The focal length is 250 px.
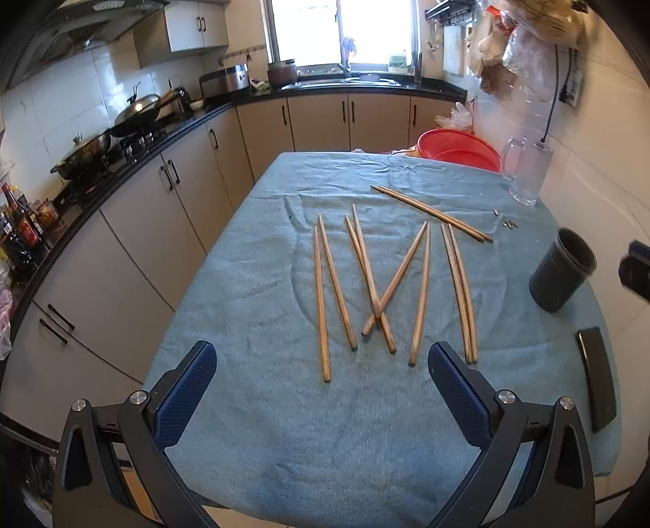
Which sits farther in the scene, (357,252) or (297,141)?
(297,141)

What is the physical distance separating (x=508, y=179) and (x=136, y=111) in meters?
1.500

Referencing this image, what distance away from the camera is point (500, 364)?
222 mm

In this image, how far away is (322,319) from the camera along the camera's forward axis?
0.921 feet

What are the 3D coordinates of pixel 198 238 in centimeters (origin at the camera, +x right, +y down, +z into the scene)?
(-65.3, -17.1, 118.7)

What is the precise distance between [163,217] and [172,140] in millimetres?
359

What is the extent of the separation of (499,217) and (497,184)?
0.542ft

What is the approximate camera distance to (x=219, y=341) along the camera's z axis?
271 millimetres

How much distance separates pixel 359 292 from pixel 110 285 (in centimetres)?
87.5

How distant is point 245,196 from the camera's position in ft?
5.416

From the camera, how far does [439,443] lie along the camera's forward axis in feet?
0.590

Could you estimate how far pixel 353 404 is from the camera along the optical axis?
0.718ft

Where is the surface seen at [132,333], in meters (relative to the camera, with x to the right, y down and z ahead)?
(-0.757, 0.247, 0.754)

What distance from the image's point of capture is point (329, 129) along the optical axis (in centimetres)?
136.4

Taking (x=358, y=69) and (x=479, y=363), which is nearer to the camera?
(x=479, y=363)

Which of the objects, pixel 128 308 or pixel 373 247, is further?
pixel 128 308

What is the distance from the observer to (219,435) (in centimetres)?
19.8
